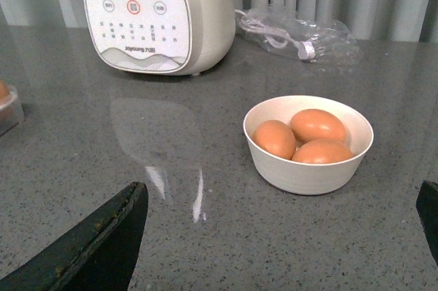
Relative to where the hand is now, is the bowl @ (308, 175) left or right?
right
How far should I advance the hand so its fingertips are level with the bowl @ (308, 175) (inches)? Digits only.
5.3
